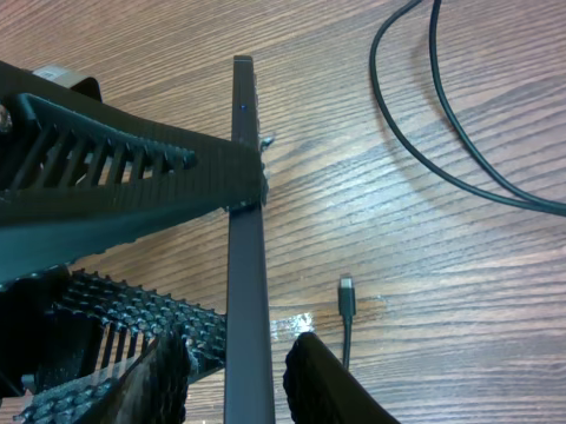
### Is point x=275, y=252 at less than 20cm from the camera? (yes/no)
No

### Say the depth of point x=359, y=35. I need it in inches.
12.6in

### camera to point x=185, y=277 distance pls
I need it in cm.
31.7cm

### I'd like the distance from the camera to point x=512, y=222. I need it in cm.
28.3cm

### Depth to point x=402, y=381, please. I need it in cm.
28.1cm

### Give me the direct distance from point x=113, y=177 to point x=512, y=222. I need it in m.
0.281m

